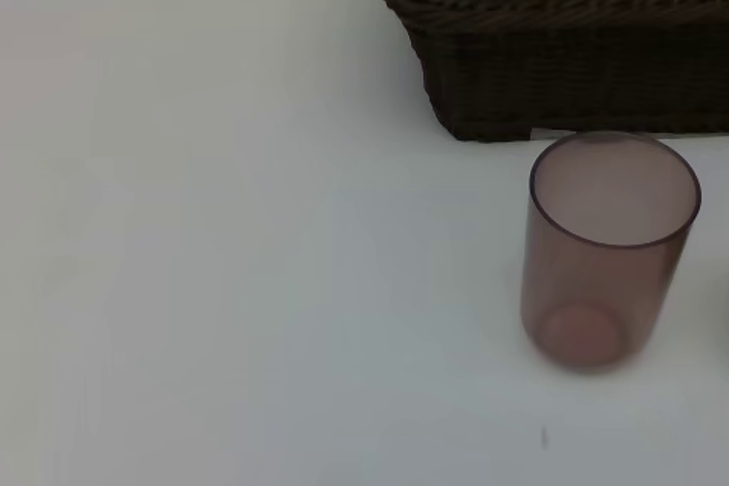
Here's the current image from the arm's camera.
Any idea how wide the mauve cup is?
Roughly 6.4cm
What's the real length of the mauve cup, longest dimension?
Roughly 10.8cm
Find the depth of the mauve cup.
Roughly 35.8cm
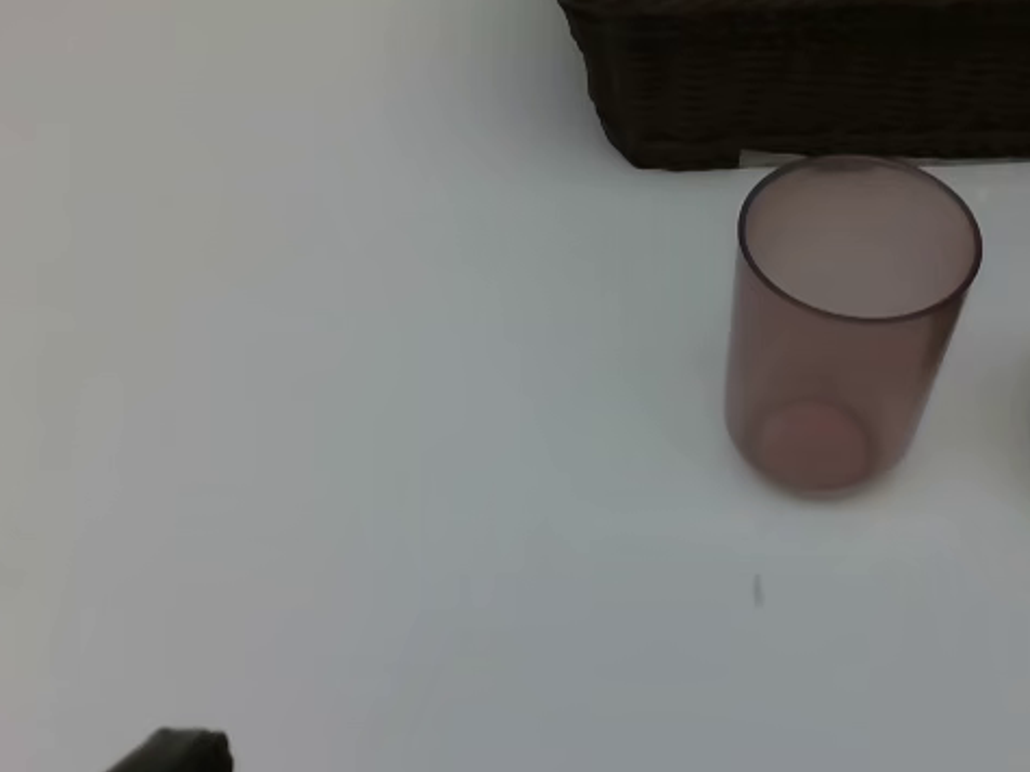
Any idea how wide the cup is?
Roughly 6.4cm
What's the real length of the cup, longest dimension?
Roughly 10.8cm
Find the depth of the dark basket.
Roughly 48.5cm
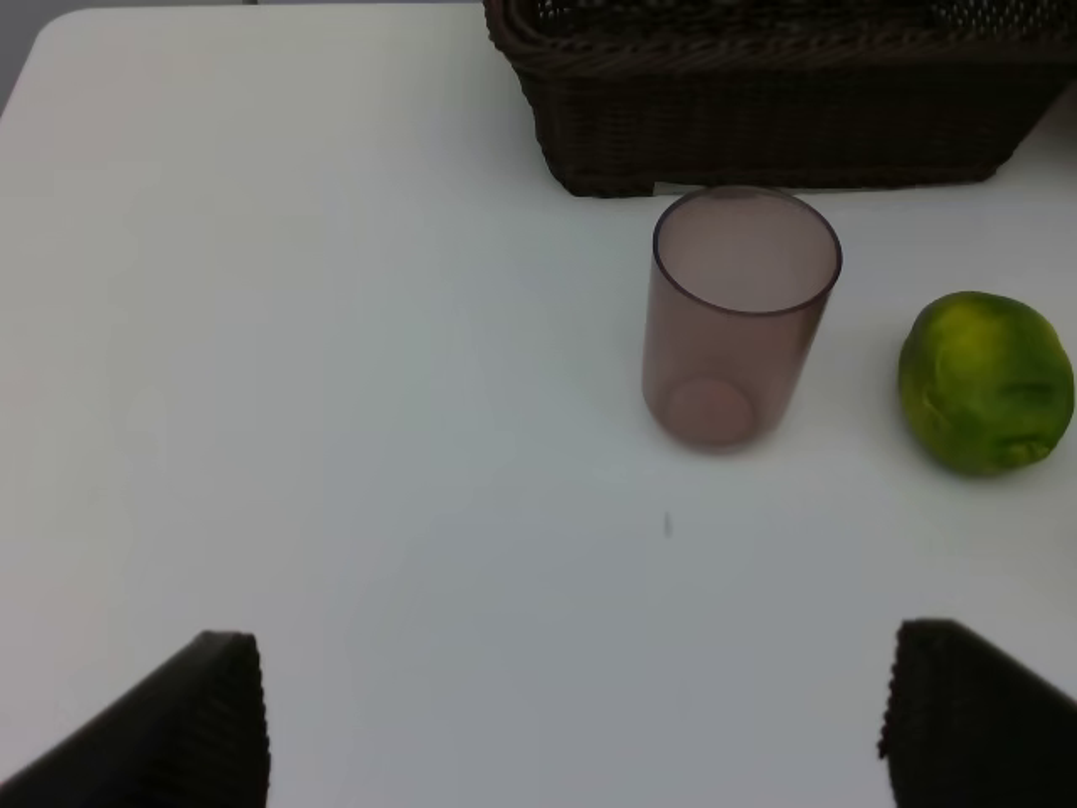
Find the depth of the mauve cup.
Roughly 35.7cm
